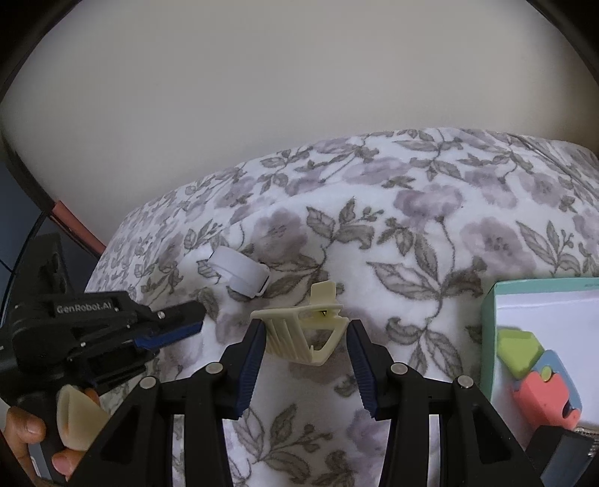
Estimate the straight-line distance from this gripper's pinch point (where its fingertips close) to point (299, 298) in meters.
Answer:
0.061

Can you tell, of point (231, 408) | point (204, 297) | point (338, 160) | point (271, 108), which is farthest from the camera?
point (271, 108)

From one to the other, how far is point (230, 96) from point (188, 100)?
3.82 inches

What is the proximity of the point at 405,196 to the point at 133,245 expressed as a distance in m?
0.543

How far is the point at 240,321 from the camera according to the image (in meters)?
0.200

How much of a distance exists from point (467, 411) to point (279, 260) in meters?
0.194

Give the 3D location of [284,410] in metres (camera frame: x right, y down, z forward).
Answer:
(-0.014, 0.106, 0.142)

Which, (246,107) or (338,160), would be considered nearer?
(338,160)

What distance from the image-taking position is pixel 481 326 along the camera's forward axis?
12.0cm

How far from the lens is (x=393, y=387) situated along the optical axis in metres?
0.067

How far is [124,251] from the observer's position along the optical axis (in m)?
0.441

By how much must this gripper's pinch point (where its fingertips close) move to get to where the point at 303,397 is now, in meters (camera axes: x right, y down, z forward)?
(-0.001, 0.058, 0.015)

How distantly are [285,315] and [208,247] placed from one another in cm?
19.9

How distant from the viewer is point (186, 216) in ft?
1.197

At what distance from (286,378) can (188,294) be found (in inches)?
6.40

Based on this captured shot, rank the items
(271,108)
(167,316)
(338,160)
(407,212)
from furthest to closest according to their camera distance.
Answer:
(271,108)
(338,160)
(407,212)
(167,316)

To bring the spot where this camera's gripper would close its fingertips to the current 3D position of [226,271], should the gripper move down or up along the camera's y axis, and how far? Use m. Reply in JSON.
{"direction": "up", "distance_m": 0.030}

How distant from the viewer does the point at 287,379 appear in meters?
0.156

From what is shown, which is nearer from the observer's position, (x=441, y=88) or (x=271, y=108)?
(x=441, y=88)

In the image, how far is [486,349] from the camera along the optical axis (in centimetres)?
9.9

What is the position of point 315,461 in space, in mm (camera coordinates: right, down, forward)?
(8, 134, 113)

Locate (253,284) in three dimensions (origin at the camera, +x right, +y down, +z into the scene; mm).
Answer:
(-42, 18, 190)

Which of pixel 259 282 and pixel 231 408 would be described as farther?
pixel 259 282

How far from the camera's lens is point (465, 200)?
17.3 cm

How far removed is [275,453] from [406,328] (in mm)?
132

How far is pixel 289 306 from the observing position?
189 mm

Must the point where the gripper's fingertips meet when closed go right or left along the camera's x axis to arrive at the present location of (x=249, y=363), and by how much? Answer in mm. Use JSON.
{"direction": "left", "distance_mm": 22}
